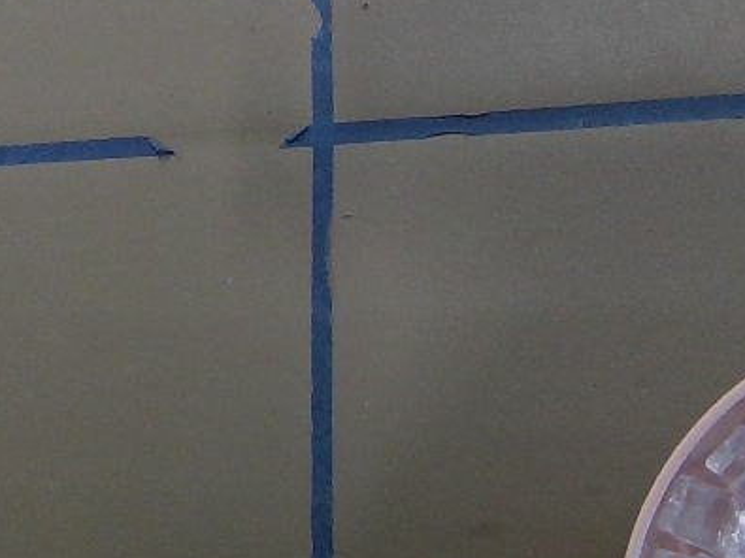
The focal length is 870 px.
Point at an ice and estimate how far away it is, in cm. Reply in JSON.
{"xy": [696, 511], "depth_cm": 29.7}
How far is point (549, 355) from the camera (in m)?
0.364
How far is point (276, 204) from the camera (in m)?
0.399
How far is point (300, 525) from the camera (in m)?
0.384
